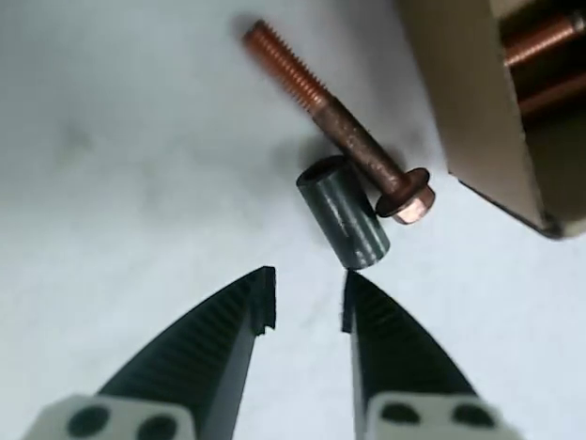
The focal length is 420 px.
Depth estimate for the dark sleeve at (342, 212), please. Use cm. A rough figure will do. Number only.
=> 13
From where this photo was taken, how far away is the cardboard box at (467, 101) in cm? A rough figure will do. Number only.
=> 11
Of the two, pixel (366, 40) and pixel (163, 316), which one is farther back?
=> pixel (163, 316)
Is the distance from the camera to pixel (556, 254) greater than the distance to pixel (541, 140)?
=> yep
